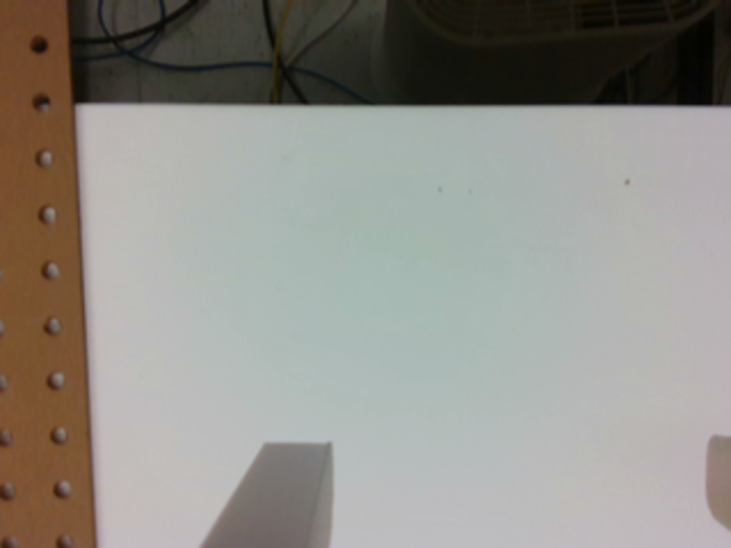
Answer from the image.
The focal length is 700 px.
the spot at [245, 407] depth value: 13 inches
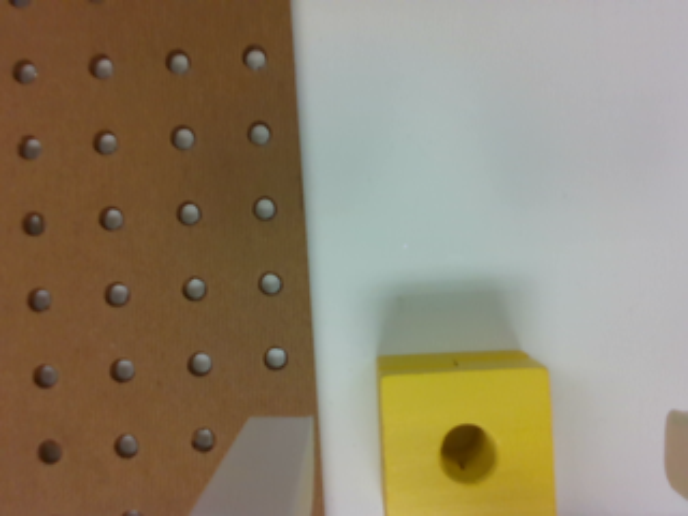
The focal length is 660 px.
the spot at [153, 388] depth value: 9 inches
